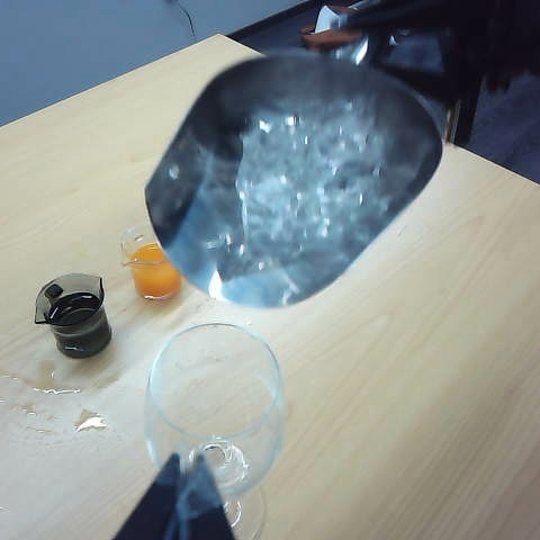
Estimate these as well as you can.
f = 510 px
Prompt: Robot, how far forward along the tool axis is the scoop @ <298, 154> from your fingertips? Round it. Reply in plain English.
Response: Approximately 19cm.

Prompt: Is the scoop @ <298, 154> left or right of the gripper, and by how much? Round it. Reply in plain English.
Response: That's 4cm right.

